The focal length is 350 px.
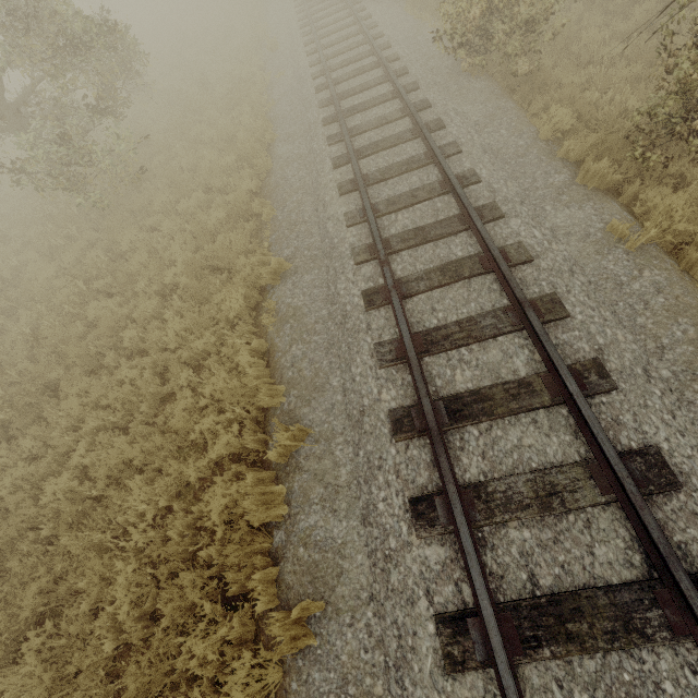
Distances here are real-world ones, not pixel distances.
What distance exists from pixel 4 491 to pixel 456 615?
7198mm

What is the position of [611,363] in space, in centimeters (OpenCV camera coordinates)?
(299, 17, 398)

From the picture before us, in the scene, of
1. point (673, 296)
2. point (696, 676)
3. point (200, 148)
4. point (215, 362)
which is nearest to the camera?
point (696, 676)

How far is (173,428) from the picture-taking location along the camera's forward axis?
5.25 m

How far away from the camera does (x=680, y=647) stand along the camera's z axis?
2.74m

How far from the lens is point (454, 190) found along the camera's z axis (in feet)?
20.1

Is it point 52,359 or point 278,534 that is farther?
point 52,359

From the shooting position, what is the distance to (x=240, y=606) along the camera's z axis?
4238 millimetres

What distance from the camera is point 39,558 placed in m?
5.30

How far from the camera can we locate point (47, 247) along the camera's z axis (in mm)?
10312

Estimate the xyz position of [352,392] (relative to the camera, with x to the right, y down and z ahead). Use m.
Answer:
(0.05, 0.59, 4.81)

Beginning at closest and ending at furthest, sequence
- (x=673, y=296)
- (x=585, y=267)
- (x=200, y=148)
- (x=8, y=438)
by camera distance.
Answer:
(x=673, y=296), (x=585, y=267), (x=8, y=438), (x=200, y=148)

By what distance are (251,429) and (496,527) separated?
350 cm

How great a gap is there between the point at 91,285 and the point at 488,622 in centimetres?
994

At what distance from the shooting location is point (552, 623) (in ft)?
9.75

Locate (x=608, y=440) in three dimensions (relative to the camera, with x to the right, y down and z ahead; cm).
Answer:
(252, 89, 340)

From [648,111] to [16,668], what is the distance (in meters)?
11.6

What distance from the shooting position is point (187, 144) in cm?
1190

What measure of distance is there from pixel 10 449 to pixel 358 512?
7.21 meters

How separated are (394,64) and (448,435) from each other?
10.4m

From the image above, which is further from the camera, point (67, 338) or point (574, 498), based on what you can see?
point (67, 338)

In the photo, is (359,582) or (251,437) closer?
(359,582)

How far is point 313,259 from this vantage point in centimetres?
659
